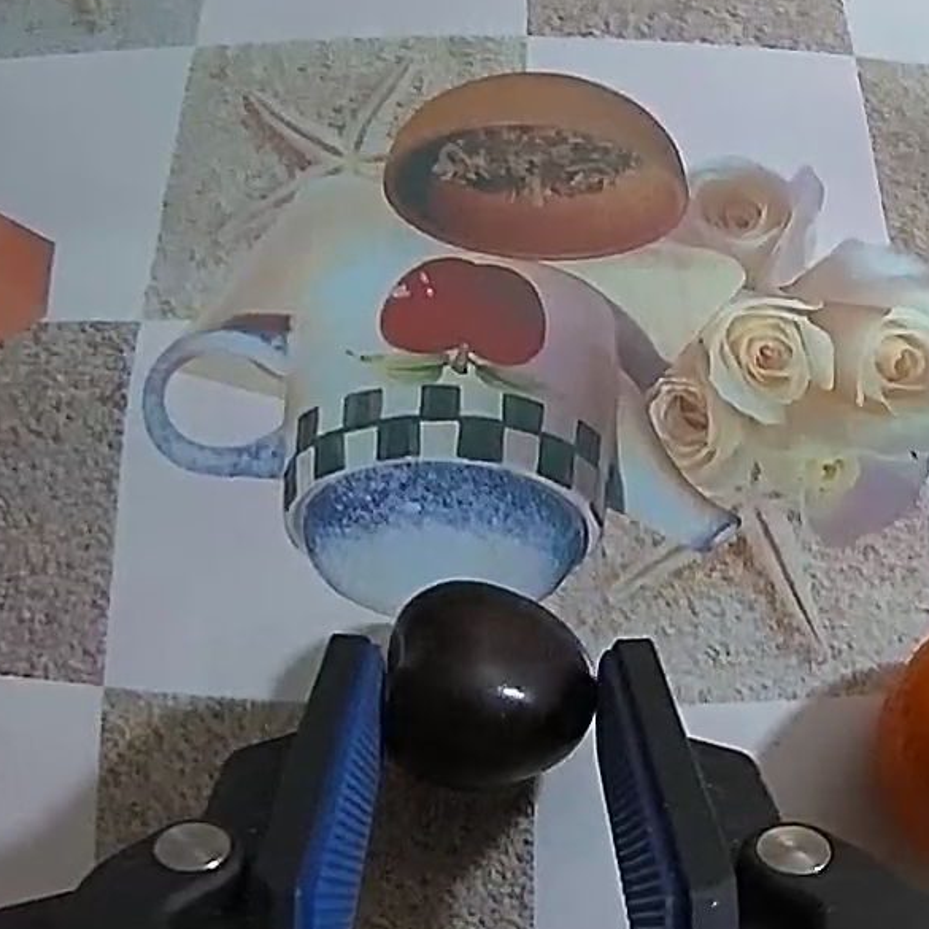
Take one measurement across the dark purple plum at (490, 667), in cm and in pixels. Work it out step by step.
Real size: about 2.7 cm
Opposite edges: (490, 585), (490, 790)
Size in pixels = 790 - 585 = 205 px
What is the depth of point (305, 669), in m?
0.141
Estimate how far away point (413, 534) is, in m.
0.148
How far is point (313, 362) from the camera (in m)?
0.158
